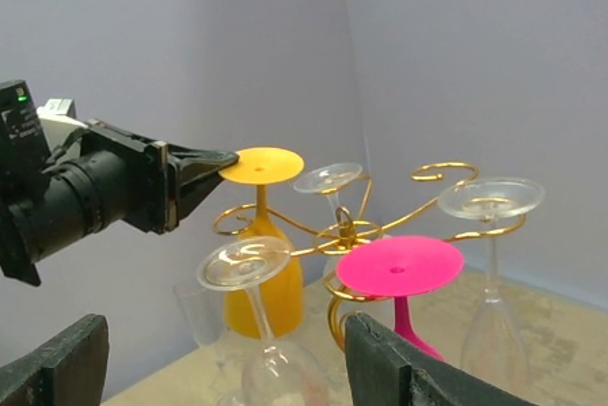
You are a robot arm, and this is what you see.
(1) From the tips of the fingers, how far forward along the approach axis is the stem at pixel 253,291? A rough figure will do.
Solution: Roughly 14 cm ahead of the tips.
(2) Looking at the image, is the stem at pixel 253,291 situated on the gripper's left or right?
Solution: Confirmed: right.
